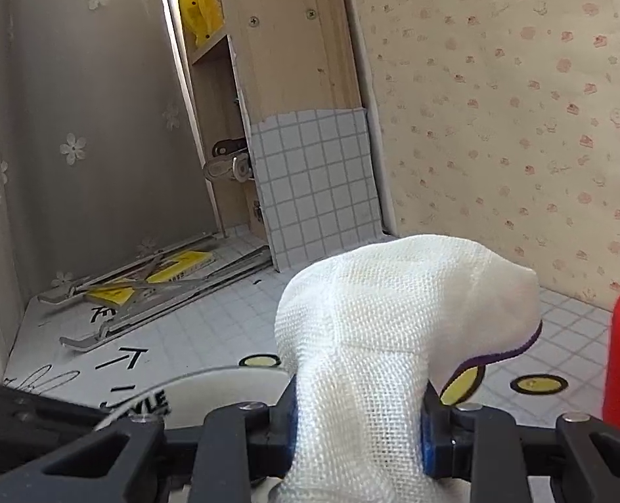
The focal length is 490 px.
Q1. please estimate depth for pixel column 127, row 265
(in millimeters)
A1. 611

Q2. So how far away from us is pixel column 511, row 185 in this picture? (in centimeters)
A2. 37.2

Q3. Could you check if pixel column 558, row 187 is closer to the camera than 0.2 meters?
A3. nope

